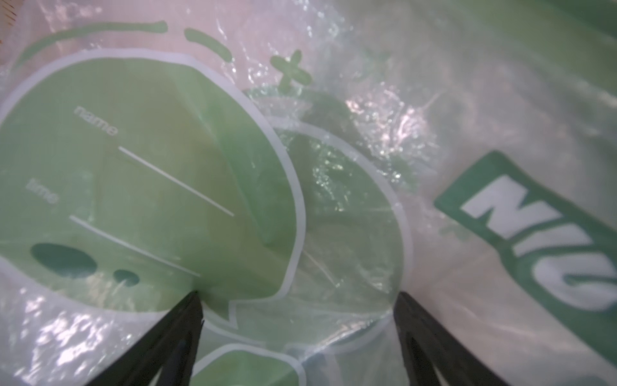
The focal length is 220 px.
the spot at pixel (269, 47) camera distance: 79 millimeters
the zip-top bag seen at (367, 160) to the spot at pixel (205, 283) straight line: 92 millimeters
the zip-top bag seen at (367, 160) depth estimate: 91 millimeters
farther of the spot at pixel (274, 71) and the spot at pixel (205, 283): The spot at pixel (205, 283)
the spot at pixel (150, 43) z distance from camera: 78 millimeters
